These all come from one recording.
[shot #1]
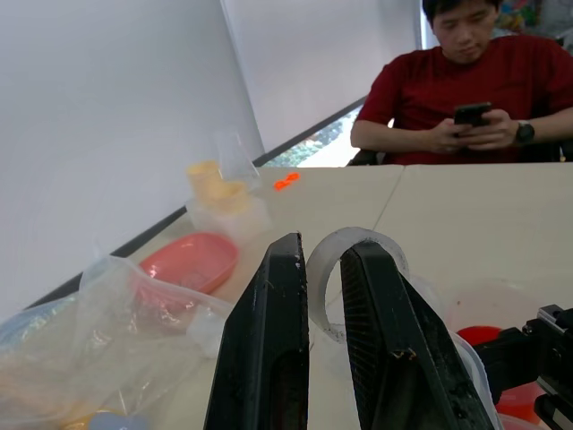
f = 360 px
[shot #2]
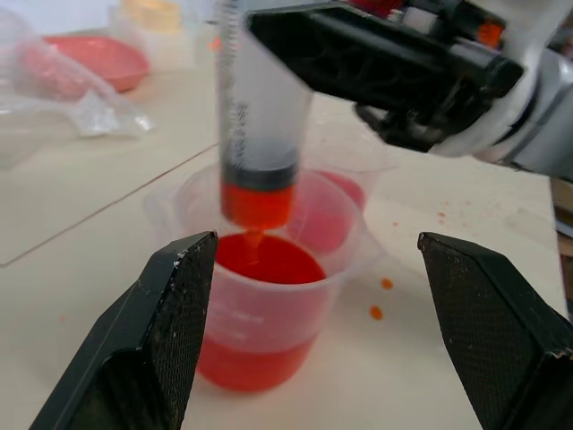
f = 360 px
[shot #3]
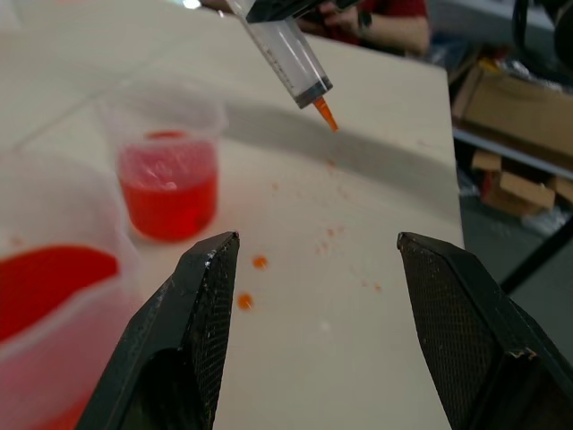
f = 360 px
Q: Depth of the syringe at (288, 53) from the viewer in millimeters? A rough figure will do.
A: Looks like 260 mm.
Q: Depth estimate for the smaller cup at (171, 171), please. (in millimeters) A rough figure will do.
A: The depth is 226 mm.
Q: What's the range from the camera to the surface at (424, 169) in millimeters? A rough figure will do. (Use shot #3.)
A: Depth: 368 mm.
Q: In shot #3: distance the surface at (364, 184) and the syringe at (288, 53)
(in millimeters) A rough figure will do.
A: About 136 mm apart.
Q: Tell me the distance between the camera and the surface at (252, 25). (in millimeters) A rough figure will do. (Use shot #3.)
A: It's 254 mm away.
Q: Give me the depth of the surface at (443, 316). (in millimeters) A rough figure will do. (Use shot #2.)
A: The camera is 86 mm from the surface at (443, 316).
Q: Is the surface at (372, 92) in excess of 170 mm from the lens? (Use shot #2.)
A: no
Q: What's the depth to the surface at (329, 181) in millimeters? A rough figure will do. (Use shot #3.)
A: About 327 mm from the camera.
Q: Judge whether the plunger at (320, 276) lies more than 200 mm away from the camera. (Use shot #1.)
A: no
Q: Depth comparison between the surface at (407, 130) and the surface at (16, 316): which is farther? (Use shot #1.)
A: Farther: the surface at (407, 130)
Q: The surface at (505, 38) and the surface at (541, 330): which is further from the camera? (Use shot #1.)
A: The surface at (505, 38), it's more distant.
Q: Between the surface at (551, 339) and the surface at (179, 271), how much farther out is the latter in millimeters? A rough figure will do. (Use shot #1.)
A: by 295 mm
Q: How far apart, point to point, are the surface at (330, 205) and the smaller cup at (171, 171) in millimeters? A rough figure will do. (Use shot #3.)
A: Roughly 137 mm in a straight line.
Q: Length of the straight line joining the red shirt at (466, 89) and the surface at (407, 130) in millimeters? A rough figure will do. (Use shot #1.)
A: 186 mm
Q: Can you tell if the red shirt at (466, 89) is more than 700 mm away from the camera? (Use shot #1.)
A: yes
